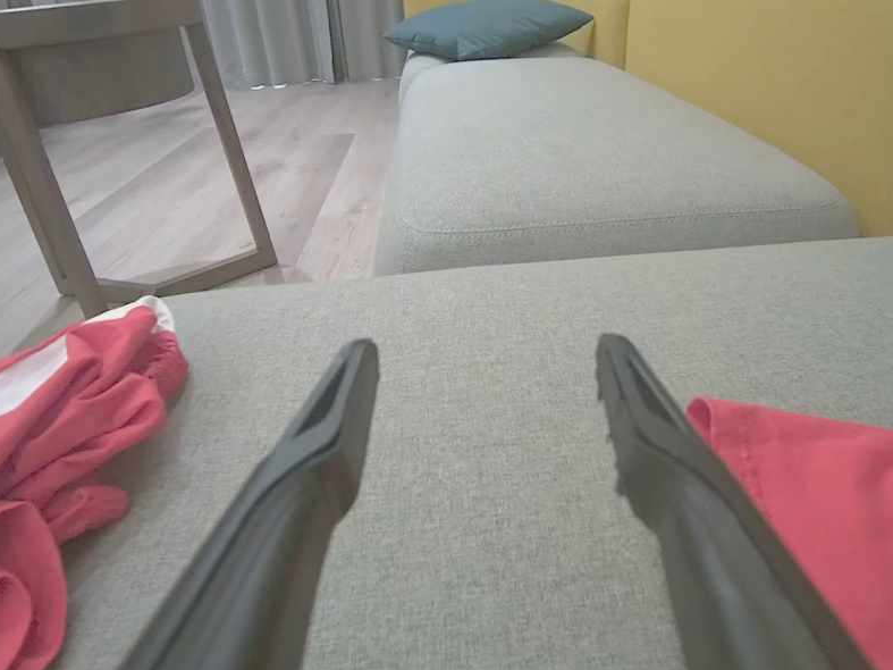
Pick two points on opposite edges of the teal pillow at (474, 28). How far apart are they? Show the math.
Real size ≈ 65.1 cm
Opposite edges: (385, 35), (592, 19)
Size in pixels = √((592 - 385)² + (35 - 19)²) = 208 px
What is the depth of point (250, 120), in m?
2.627
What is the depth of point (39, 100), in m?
0.769
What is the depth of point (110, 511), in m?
0.232
